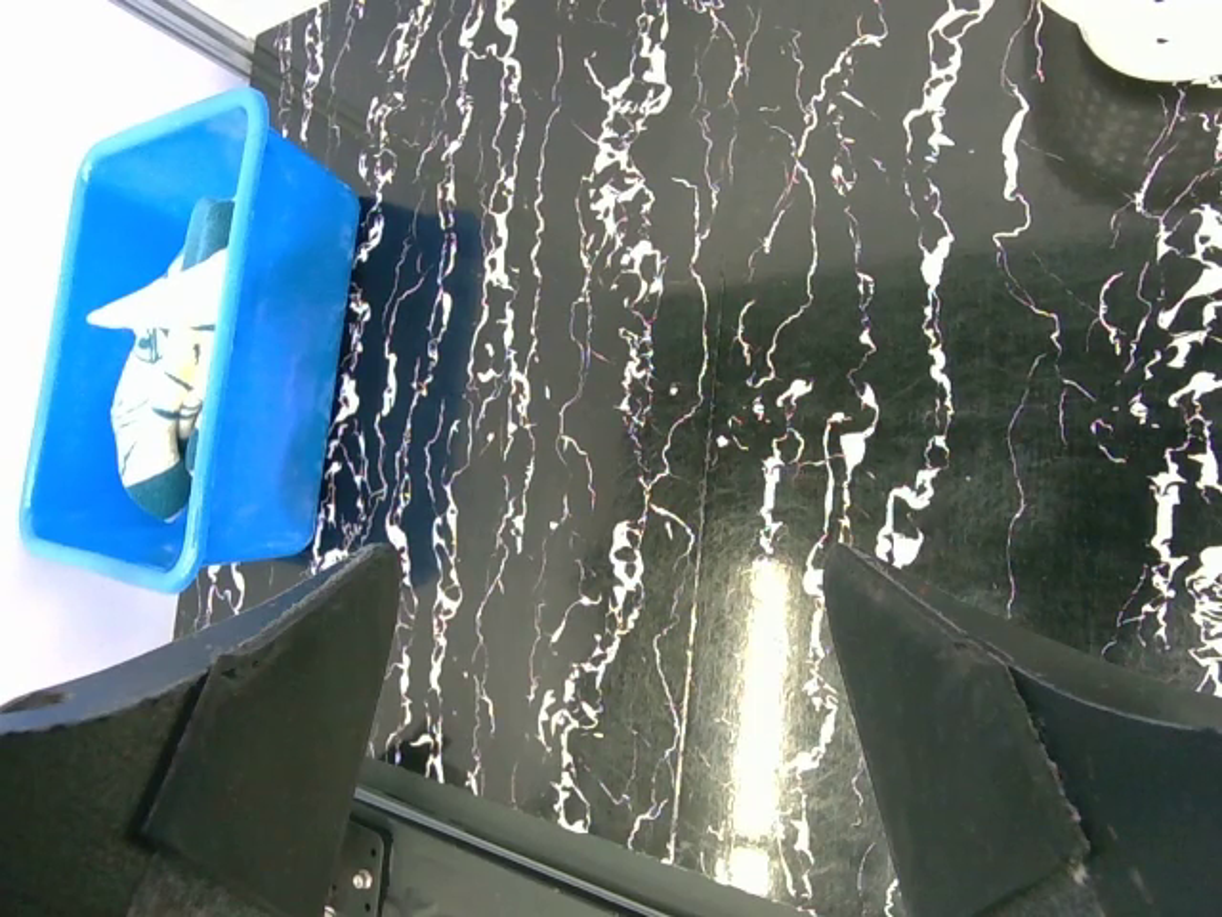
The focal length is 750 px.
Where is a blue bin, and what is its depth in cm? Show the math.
Pixel: (264, 419)
Opposite edges: (157, 590), (227, 94)
Apparent span = sqrt((227 - 157)^2 + (590 - 94)^2) = 501 px
True span ≈ 38.5 cm
Distance from the camera = focal length * true span / apparent span = 750 * 38.5 / 501 = 57.6 cm
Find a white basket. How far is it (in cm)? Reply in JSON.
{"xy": [1152, 39], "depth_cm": 35.1}
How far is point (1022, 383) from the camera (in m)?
0.375
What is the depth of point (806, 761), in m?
0.410
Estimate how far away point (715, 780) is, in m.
0.437
